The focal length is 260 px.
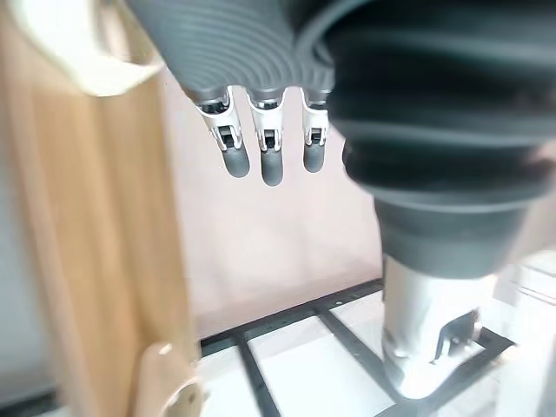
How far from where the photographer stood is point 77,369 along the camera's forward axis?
0.160 metres

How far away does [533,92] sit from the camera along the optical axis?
4.1 cm

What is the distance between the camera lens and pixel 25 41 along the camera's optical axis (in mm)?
144

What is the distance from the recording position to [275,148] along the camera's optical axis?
0.546 feet

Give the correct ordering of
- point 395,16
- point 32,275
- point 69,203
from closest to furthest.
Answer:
point 395,16
point 32,275
point 69,203

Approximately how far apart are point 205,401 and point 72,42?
0.389 m

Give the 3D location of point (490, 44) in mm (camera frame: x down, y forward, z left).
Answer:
(-25, 38, -30)

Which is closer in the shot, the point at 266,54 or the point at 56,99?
the point at 266,54

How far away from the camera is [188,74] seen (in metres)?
0.082

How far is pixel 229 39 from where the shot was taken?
0.063 m

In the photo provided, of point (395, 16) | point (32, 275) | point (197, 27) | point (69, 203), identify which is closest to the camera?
point (395, 16)

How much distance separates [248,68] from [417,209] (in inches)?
2.29

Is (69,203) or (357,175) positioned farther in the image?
(69,203)

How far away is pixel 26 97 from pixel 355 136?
18.5 centimetres

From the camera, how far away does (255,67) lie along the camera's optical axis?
7.2 cm

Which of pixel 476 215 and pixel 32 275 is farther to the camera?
pixel 32 275

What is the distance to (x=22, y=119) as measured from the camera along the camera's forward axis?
136mm

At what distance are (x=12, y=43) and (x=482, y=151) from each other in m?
0.211

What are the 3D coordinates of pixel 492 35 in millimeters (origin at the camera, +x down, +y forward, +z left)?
(-26, 37, -30)

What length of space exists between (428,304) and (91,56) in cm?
26.8

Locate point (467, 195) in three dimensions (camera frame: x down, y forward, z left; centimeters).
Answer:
(-0.3, 4.7, -3.2)

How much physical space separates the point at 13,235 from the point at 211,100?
1.203 ft

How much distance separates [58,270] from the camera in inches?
6.12
